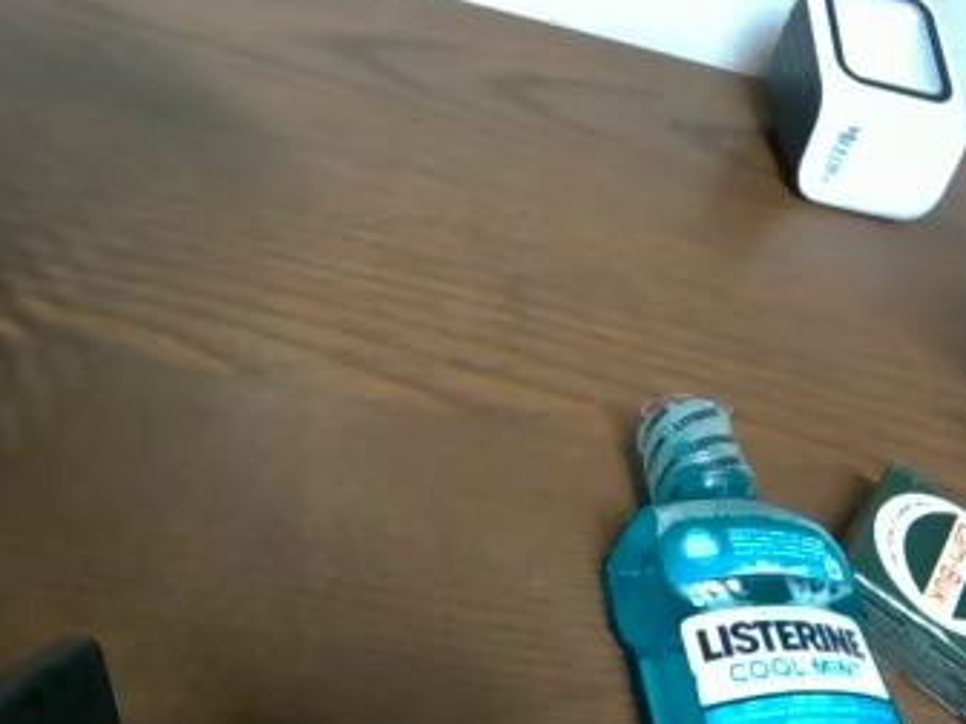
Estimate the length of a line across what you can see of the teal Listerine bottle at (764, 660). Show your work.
Physical size ~ 6.4 cm
Edge pixels: (645, 713), (859, 619)
Size in the image = sqrt((859 - 645)**2 + (713 - 619)**2) = 234 px
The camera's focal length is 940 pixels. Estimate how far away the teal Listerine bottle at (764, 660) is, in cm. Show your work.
Distance = focal length * physical size / size in the image = 940 * 6.4 / 234 = 25.7 cm
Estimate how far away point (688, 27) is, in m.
0.590
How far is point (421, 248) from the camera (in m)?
0.381
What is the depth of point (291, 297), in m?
0.339
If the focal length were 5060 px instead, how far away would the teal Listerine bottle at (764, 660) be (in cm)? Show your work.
Distance = focal length * physical size / size in the image = 5060 * 6.4 / 234 = 138.4 cm
